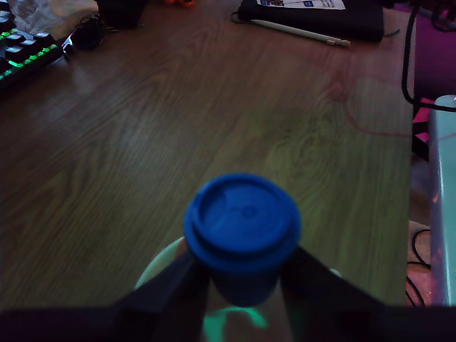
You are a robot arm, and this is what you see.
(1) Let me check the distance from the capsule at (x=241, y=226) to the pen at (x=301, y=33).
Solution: 17.2 inches
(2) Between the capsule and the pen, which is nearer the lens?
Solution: The capsule
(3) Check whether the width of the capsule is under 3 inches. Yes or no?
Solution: Yes
